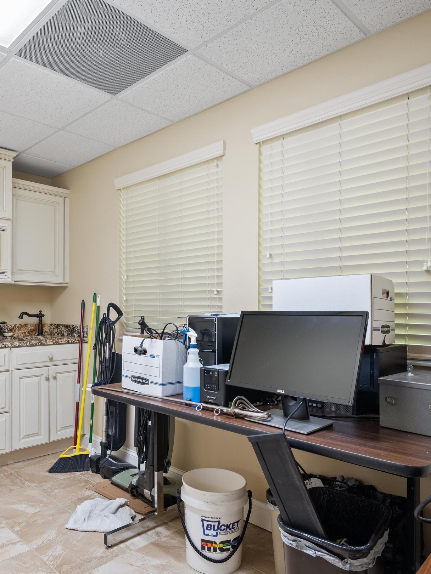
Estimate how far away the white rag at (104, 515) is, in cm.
233.5
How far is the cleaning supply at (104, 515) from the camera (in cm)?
233.5
